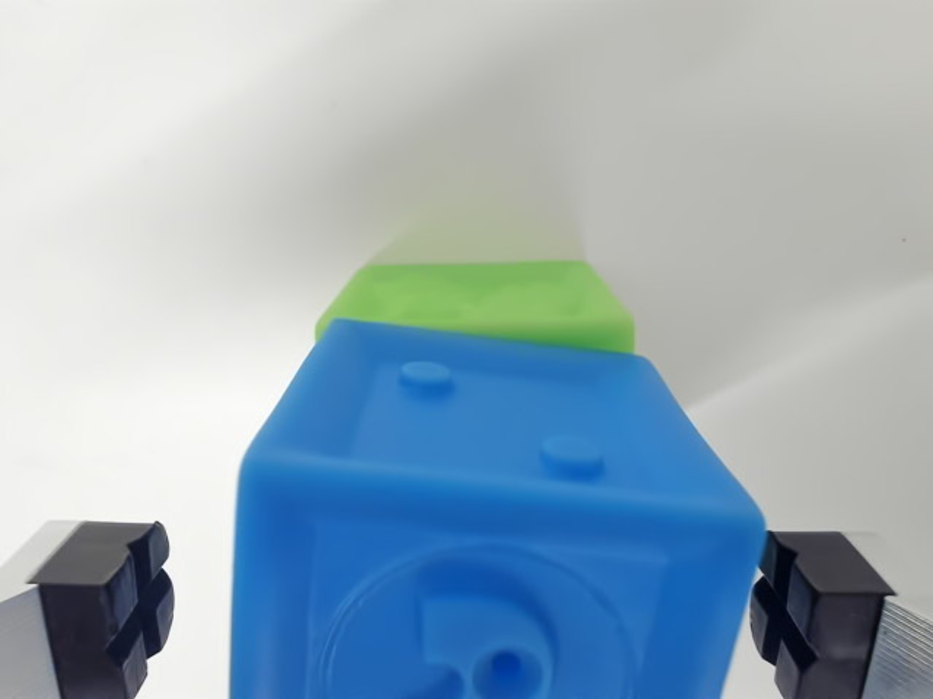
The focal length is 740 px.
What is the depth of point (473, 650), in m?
0.081
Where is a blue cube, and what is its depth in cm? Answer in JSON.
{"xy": [481, 517], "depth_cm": 7.7}
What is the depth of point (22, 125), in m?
0.162
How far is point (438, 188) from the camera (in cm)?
16.6
